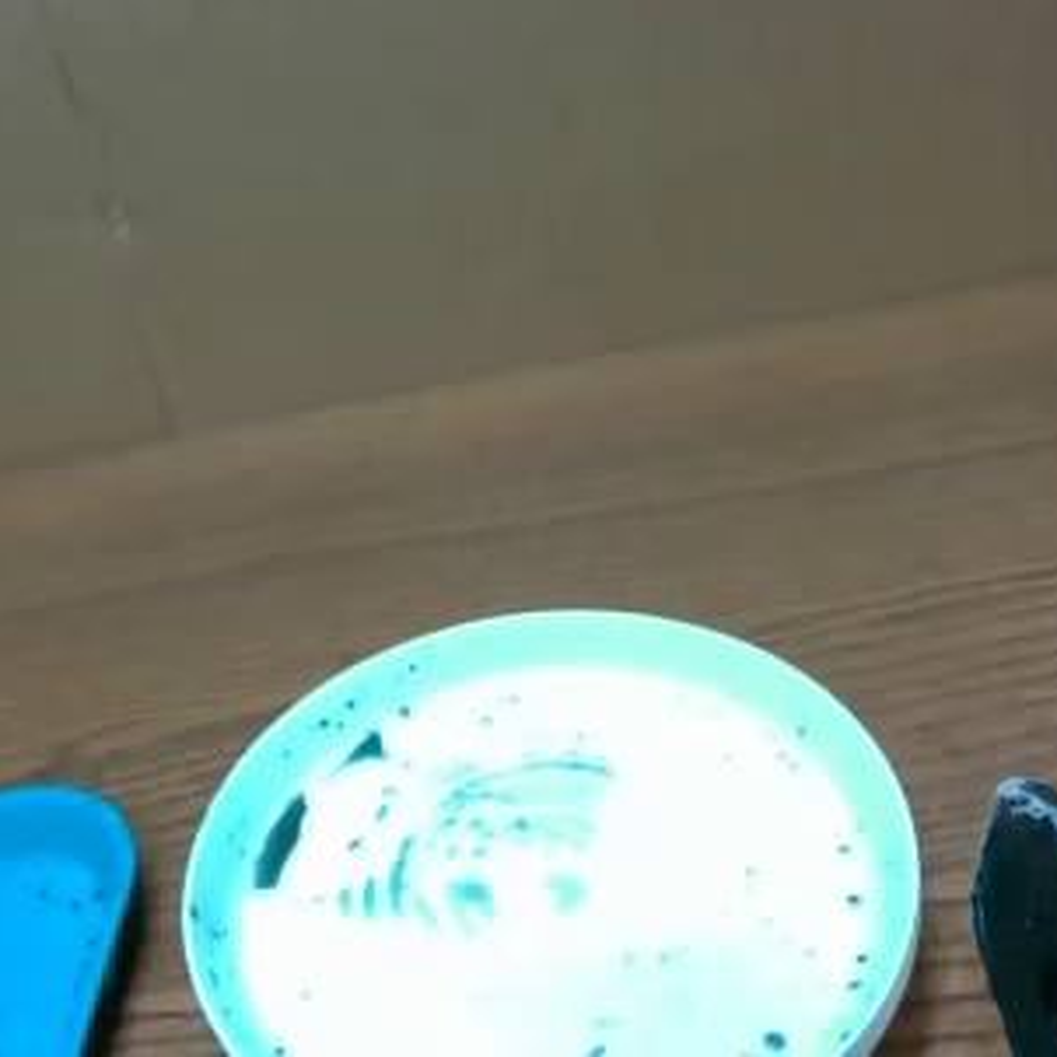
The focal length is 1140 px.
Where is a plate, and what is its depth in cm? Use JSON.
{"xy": [540, 827], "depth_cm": 32.1}
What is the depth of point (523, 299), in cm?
61.5
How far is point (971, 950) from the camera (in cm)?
27.0
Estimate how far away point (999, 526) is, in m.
0.417
